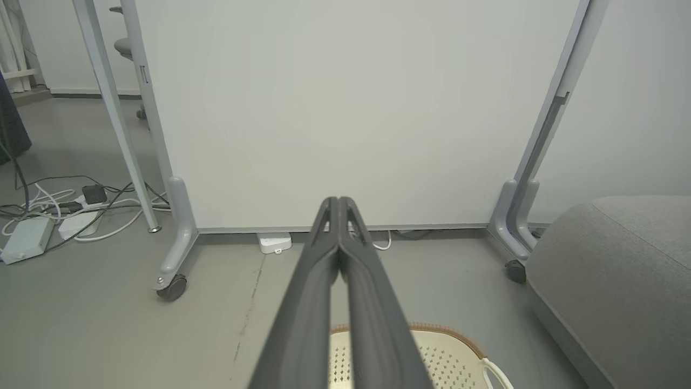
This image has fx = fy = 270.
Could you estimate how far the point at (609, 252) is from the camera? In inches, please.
I'd estimate 17.1 inches.

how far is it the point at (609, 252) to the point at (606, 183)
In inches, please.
It comes to 22.9 inches.

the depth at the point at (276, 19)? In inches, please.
That's 21.3 inches.

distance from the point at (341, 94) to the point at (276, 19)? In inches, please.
~8.1 inches

